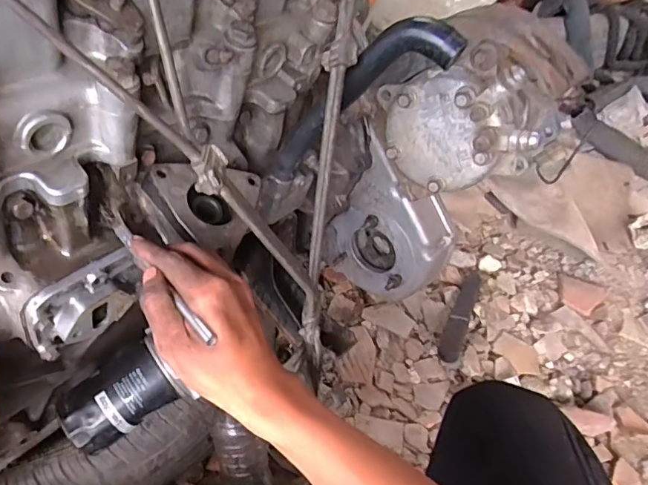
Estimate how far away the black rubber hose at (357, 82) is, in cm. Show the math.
Endpoints: (273, 175), (466, 39)
Physical span ~ 19.8 cm
Span in the image = sqrt((466 - 273)**2 + (175 - 39)**2) = 236 px
Focal length ~ 490 px
Distance from the camera = focal length * physical span / span in the image = 490 * 19.8 / 236 = 41.1 cm
